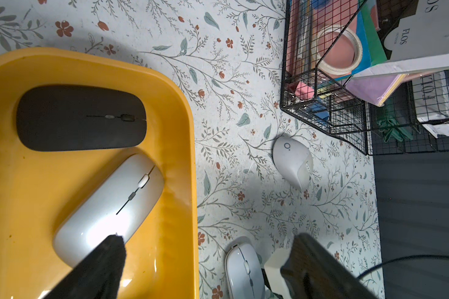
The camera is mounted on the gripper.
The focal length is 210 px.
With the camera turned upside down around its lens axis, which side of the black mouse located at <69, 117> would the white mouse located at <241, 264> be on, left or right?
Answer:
left
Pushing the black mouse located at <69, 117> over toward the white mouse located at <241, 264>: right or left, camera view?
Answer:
right
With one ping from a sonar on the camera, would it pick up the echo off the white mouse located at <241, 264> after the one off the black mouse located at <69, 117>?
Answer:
yes
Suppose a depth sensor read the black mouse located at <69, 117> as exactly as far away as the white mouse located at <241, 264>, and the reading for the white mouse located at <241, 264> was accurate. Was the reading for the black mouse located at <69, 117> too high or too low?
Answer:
too high
